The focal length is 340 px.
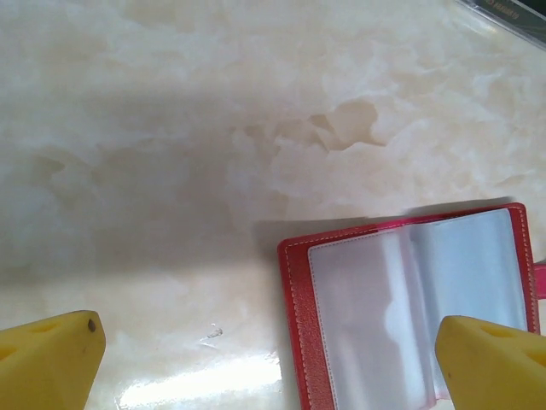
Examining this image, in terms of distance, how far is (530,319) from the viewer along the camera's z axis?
200mm

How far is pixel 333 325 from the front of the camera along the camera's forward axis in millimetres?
175

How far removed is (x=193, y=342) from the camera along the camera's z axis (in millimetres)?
162

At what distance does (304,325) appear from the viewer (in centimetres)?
16.7

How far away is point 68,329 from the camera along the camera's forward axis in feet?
0.259

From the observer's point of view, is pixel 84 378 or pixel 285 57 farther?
pixel 285 57

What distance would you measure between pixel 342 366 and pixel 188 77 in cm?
16.7

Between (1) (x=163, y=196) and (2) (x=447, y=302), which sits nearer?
(1) (x=163, y=196)

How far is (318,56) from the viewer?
0.181 meters

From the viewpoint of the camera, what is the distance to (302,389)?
0.166 m

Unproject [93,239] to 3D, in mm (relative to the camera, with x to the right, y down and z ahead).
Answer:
(-80, 15, 153)

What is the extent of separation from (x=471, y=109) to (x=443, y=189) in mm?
53

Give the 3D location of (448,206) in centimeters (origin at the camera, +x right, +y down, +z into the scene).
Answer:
(10.6, -0.1, 19.6)

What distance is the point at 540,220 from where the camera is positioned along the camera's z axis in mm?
211

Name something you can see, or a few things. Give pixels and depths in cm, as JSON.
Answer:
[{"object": "card holder", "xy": [409, 307], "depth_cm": 18.7}]

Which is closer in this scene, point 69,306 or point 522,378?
point 522,378

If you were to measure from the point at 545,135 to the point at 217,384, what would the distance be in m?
0.248

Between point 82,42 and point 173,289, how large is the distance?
12.3 centimetres
